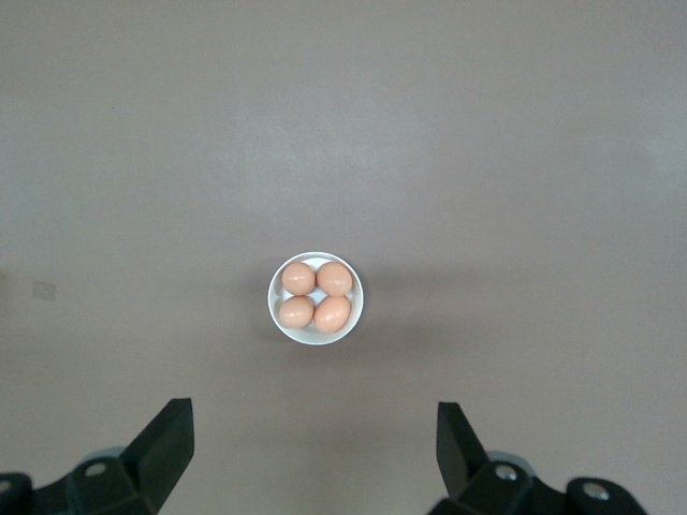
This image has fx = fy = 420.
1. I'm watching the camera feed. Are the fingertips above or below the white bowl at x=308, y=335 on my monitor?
The fingertips appear below the white bowl at x=308, y=335 in the photo.
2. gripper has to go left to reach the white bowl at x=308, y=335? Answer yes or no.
Yes
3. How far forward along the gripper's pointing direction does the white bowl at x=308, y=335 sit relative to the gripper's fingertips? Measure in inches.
Still 14.3 inches.
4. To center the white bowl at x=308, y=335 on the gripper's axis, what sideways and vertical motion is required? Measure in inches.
Move 1.3 inches to the left and 3.2 inches down.
